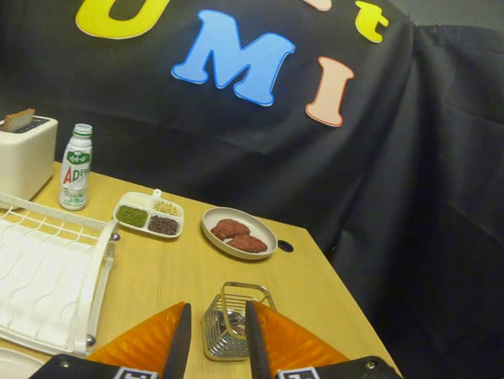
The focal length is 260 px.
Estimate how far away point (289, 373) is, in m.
0.07
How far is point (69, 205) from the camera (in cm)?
46.5
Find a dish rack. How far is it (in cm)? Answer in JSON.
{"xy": [4, 259], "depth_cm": 27.7}
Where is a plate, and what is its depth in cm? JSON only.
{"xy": [218, 214], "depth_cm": 67.4}
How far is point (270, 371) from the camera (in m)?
0.07
